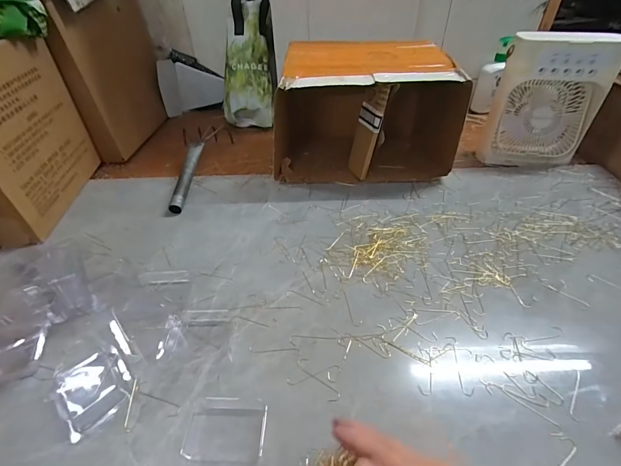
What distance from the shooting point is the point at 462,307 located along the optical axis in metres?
0.465

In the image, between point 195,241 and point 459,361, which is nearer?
point 459,361

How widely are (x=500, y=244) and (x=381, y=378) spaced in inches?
12.73

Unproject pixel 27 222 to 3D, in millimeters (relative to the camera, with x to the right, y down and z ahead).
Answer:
(-463, -16, 552)

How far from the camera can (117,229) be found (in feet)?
1.996

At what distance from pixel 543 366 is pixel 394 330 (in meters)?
0.174

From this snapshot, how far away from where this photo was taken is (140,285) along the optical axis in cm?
48.6

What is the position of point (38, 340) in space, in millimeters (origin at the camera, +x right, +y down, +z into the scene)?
(-340, 134, 421)

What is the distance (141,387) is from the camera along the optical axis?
0.390m

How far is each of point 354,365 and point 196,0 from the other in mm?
963

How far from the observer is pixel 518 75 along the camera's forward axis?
2.163 feet

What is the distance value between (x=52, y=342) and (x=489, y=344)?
21.86 inches

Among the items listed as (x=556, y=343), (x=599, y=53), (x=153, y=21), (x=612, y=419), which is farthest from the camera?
(x=153, y=21)

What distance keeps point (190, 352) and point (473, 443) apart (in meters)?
0.332

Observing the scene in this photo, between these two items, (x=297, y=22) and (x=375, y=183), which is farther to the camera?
(x=297, y=22)

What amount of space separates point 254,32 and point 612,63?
0.741 metres

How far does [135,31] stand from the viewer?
83.5 centimetres

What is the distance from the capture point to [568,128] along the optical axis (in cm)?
75.3

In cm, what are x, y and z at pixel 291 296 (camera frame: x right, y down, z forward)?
(-2.7, 9.1, 48.4)

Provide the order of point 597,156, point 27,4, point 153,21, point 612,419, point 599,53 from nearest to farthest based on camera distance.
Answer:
point 612,419, point 27,4, point 599,53, point 597,156, point 153,21

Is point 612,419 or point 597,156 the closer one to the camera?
point 612,419

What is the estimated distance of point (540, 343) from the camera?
42.3 cm

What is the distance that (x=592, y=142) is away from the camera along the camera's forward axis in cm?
78.2
